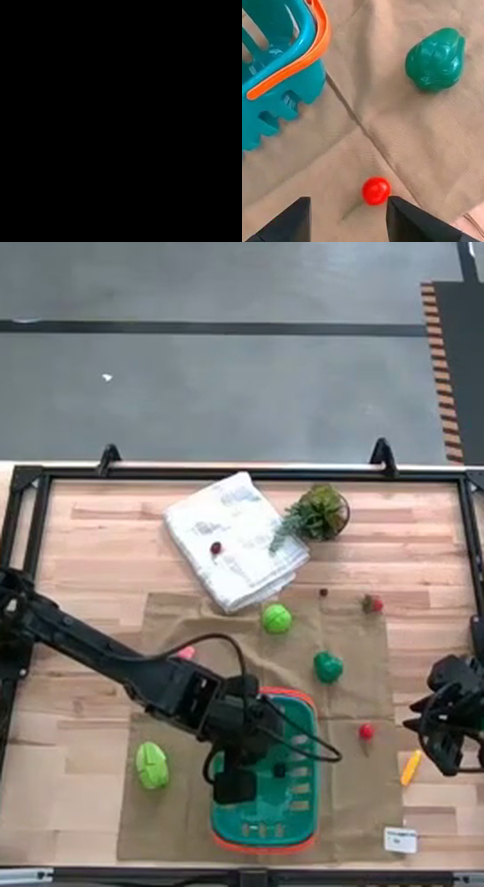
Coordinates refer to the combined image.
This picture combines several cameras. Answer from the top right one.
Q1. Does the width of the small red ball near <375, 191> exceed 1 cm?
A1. yep

